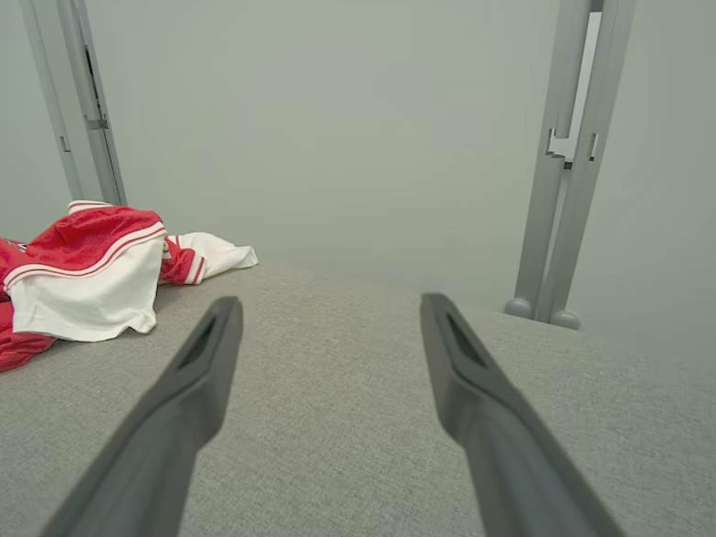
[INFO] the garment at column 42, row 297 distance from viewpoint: 0.383 m
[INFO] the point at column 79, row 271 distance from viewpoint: 0.424 m
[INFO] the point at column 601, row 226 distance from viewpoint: 0.657 m
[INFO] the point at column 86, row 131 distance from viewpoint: 1.069 m
